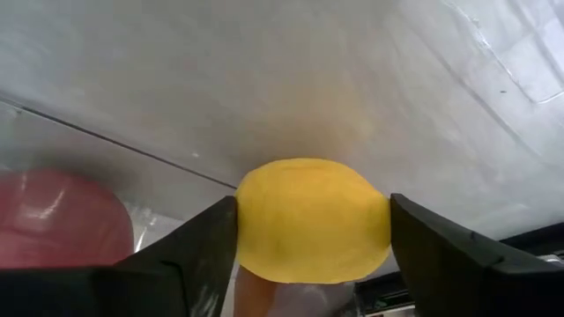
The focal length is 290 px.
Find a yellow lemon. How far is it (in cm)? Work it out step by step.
Location: (314, 211)
Endpoints: (313, 158), (313, 283)
Apparent size = 283 - 158 = 125 px
Physical size ≈ 4.4 cm
Depth = focal length × physical size / apparent size = 290 × 4.4 / 125 = 10.2 cm
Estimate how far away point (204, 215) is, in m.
0.087
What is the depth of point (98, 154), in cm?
14.4
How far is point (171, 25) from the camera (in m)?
0.093
